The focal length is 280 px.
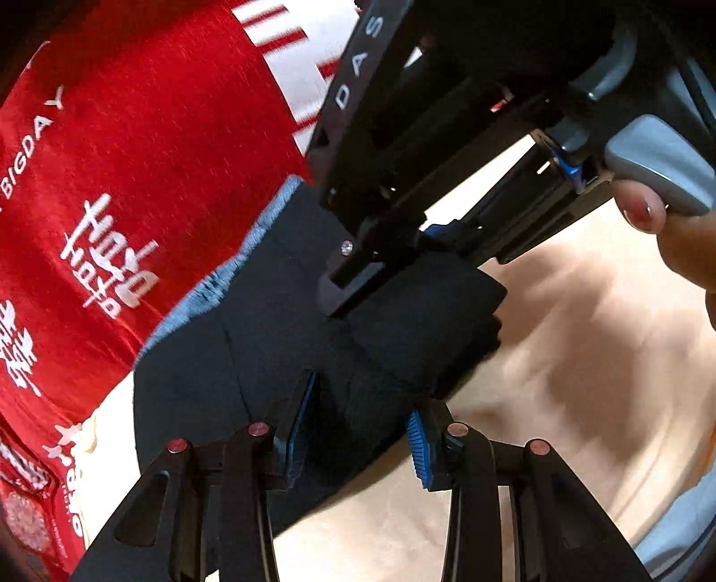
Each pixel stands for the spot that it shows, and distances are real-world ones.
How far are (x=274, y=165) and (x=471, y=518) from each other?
0.311 metres

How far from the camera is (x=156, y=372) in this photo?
7.25 inches

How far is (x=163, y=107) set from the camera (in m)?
0.162

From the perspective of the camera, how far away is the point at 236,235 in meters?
0.285

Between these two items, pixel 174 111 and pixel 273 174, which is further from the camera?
pixel 273 174

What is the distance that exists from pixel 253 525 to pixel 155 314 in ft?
1.145

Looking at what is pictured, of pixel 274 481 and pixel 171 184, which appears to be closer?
pixel 274 481

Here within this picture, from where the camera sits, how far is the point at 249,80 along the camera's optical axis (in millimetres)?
187

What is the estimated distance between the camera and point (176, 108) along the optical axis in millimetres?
170

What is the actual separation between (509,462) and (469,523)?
3.0 cm

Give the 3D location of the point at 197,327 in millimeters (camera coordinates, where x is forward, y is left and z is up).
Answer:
(199, 134, -20)

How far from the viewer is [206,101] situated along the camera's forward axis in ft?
0.596

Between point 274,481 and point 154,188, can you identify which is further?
point 154,188

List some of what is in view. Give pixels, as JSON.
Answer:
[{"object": "cream sheet", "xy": [582, 358]}]

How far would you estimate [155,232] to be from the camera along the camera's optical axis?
23.3 centimetres

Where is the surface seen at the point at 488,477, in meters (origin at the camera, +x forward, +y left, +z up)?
(0.053, -0.032, -0.043)

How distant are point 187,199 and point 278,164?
0.105 meters

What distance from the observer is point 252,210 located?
276 millimetres
